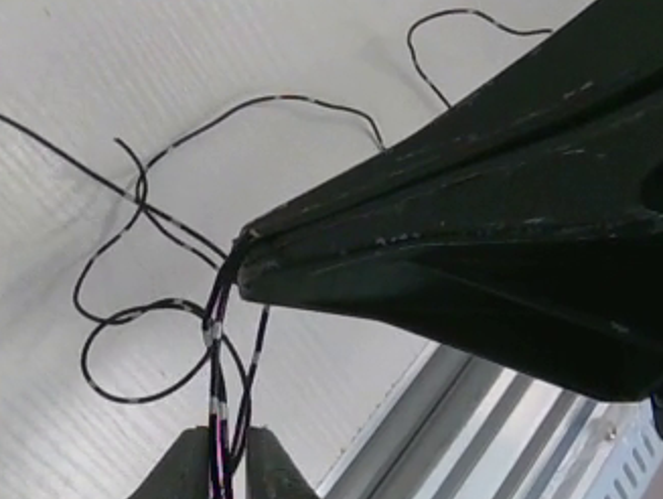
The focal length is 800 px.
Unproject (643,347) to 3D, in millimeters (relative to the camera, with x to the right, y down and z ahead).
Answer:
(52, 17, 140)

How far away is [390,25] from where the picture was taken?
0.346 m

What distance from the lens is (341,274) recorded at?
14.1 cm

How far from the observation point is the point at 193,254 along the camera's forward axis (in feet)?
0.906

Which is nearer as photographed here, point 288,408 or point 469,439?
point 288,408

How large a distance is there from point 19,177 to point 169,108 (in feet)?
0.196

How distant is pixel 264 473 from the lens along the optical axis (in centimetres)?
11.4

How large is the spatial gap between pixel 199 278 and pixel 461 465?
0.153 meters

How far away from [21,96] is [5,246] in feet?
0.155

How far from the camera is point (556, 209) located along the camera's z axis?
0.387 feet

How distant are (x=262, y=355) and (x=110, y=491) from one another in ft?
0.246

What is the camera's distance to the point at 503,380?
372 mm

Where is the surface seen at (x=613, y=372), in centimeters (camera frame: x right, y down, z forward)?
(5.3, 2.4, 15.7)

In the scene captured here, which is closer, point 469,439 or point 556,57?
point 556,57

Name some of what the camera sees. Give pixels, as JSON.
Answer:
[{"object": "doubled black strand", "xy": [224, 388]}]

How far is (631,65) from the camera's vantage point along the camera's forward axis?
11.8cm

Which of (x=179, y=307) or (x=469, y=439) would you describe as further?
(x=469, y=439)

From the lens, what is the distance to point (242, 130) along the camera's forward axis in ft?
0.967
